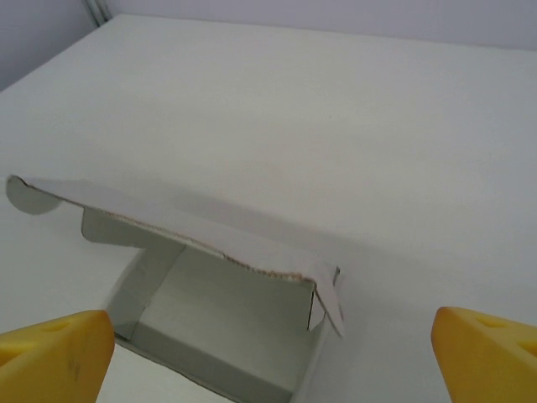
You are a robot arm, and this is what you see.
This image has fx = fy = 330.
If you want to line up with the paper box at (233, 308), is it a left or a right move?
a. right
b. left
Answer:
b
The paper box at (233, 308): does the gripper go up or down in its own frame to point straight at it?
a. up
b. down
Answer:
b
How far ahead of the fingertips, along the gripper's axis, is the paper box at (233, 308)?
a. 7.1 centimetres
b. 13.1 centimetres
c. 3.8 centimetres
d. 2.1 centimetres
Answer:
b
